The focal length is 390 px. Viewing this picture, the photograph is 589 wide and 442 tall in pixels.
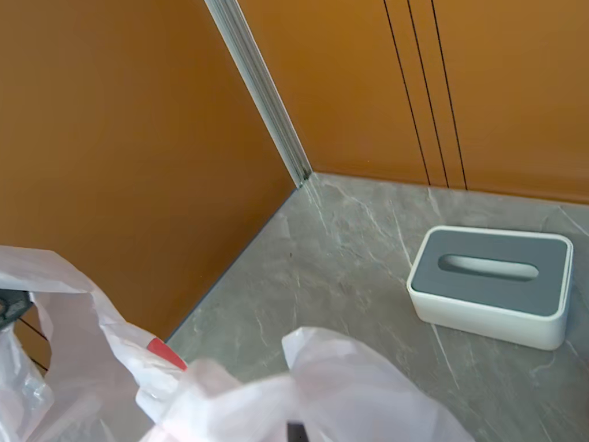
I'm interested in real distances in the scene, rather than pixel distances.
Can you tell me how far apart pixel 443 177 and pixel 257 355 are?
46.2 cm

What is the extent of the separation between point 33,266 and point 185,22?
61.8 centimetres

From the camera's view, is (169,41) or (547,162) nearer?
(547,162)

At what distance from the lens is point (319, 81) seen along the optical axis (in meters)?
0.78

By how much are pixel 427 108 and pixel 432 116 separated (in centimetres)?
1.5

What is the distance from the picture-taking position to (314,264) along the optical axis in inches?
28.94

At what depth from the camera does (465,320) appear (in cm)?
50.8

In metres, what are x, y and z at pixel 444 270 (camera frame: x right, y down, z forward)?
(0.203, 0.062, 0.535)

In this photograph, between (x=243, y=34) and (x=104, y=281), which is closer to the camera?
(x=104, y=281)

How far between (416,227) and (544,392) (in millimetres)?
310

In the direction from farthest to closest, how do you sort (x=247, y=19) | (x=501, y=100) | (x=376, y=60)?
1. (x=247, y=19)
2. (x=376, y=60)
3. (x=501, y=100)

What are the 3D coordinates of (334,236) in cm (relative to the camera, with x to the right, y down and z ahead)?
(7.8, 2.7, 76.9)

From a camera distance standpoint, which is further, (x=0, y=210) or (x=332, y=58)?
(x=332, y=58)

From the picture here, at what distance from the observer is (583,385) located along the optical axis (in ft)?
1.41

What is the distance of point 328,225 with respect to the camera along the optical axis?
0.80m

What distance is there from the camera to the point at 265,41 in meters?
0.80

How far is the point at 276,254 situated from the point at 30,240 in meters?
0.43

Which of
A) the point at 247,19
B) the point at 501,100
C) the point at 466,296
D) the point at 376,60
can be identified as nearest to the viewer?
the point at 466,296

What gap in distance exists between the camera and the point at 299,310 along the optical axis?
0.67 m

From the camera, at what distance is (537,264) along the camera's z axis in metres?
0.48

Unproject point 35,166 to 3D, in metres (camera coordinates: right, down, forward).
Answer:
(-0.411, -0.082, 0.608)

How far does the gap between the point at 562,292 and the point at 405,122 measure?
381mm

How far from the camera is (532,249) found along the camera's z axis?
50.1cm
